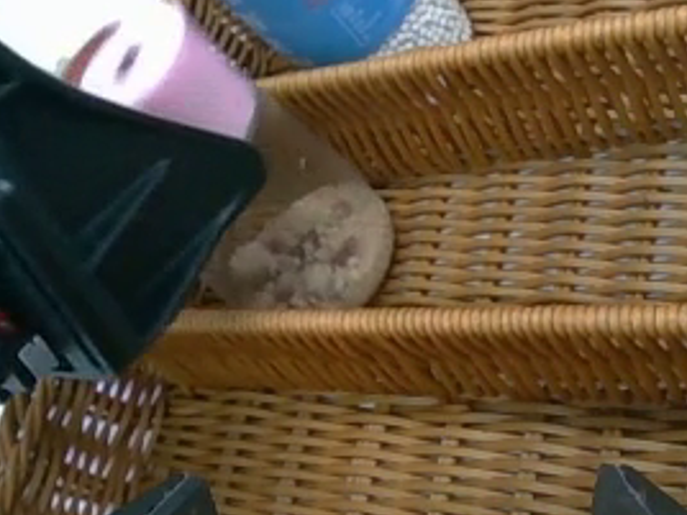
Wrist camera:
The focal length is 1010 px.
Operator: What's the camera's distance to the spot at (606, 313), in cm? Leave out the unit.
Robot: 22.7
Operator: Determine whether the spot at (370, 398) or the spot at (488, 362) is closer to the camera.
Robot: spot at (488, 362)
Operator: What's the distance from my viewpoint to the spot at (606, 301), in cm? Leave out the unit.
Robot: 29.0
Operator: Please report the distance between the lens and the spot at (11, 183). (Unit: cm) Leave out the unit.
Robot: 21.4
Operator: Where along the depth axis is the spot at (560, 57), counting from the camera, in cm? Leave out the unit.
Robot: 28.2
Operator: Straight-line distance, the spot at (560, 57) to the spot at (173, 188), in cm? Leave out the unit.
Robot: 11.1
